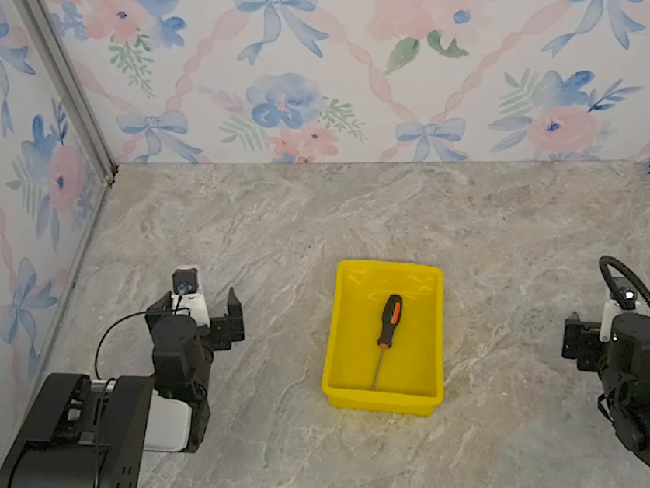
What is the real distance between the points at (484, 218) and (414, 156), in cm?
21.2
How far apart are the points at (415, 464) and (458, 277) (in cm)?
34.3
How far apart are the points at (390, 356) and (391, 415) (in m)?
0.096
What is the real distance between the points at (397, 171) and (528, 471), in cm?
62.8
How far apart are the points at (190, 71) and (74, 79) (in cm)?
21.6
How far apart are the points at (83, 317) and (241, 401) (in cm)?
33.0
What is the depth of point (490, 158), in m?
1.241
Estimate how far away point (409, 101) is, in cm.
114.1
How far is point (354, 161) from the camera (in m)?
1.239
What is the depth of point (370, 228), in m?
1.131
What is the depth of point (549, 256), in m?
1.082
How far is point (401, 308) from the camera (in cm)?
99.1
